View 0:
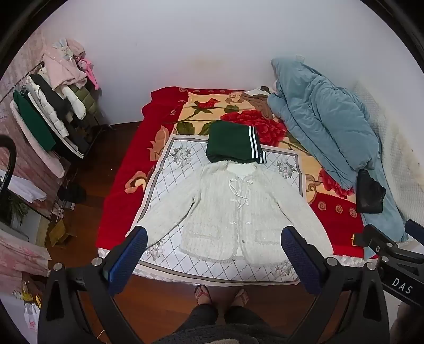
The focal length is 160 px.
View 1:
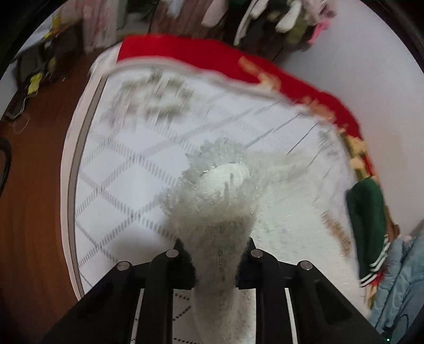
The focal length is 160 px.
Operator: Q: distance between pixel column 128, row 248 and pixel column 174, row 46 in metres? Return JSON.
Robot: {"value_m": 0.444}
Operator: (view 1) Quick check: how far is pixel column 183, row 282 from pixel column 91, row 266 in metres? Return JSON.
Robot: {"value_m": 0.140}
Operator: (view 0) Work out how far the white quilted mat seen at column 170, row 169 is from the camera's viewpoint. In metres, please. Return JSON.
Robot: {"value_m": 0.919}
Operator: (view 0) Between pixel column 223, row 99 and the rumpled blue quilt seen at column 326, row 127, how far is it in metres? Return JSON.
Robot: {"value_m": 0.861}
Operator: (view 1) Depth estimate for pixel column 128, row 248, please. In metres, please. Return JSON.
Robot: {"value_m": 0.143}
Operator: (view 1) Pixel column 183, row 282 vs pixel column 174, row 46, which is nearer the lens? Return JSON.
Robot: {"value": "pixel column 183, row 282"}
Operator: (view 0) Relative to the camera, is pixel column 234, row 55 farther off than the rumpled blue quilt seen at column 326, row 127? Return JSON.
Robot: {"value": true}
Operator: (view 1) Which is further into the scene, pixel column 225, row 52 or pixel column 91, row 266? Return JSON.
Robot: {"value": "pixel column 225, row 52"}
